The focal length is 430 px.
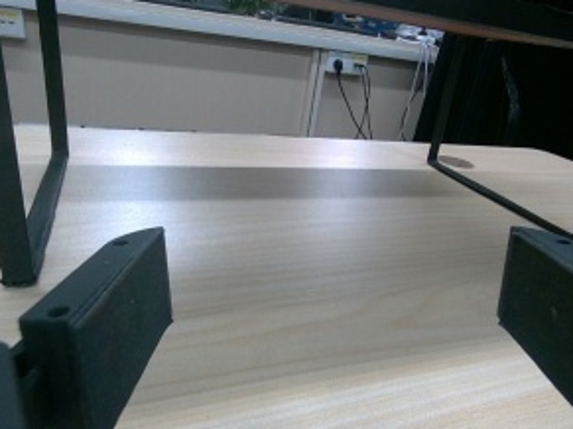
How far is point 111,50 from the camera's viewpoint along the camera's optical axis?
129.5 centimetres

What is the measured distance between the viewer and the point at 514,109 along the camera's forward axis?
4.474 feet

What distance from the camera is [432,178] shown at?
470mm

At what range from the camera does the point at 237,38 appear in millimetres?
1403

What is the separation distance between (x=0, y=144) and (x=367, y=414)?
0.18m

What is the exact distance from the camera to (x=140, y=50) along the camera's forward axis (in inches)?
51.96

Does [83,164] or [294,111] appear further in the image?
[294,111]

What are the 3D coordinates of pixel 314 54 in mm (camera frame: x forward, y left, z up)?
(1518, -99, 569)

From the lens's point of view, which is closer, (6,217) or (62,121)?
(6,217)

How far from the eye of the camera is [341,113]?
166.9cm

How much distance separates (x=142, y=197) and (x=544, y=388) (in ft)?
0.91

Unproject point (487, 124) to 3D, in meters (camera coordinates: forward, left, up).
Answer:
(1.501, -0.717, 0.320)

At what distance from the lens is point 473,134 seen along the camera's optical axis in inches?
59.47

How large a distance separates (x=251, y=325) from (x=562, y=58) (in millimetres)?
1386

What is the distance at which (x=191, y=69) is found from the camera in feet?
4.58

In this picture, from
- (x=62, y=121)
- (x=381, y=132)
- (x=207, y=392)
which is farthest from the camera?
(x=381, y=132)

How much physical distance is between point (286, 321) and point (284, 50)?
1.41 m

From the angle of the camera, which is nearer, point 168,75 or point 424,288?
point 424,288

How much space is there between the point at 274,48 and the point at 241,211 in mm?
1273

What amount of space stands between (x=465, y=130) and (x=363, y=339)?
58.48 inches

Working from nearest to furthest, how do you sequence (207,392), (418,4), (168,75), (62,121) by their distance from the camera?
(207,392) → (418,4) → (62,121) → (168,75)

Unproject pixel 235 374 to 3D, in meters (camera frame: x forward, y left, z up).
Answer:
(0.170, 0.020, -0.064)

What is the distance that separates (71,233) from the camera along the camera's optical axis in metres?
0.26
